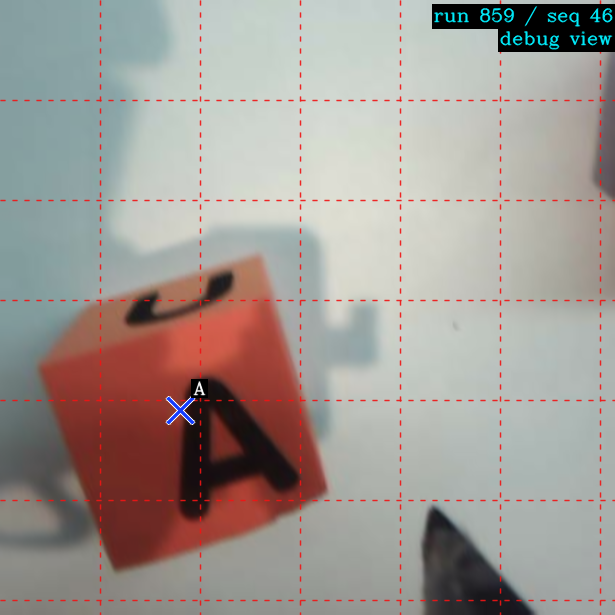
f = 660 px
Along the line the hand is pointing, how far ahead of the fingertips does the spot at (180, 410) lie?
The spot at (180, 410): 0.046 metres.
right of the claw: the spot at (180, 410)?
No
